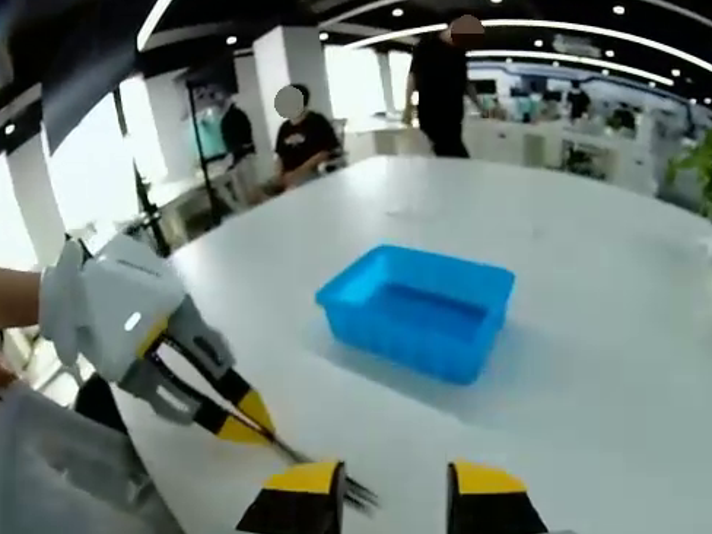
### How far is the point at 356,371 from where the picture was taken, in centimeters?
28 cm

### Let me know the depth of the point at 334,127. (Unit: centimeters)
210 cm

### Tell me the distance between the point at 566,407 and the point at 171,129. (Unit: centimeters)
435 cm

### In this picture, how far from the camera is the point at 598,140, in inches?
69 in

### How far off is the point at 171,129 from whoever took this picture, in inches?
124 in

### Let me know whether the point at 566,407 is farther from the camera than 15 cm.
Yes

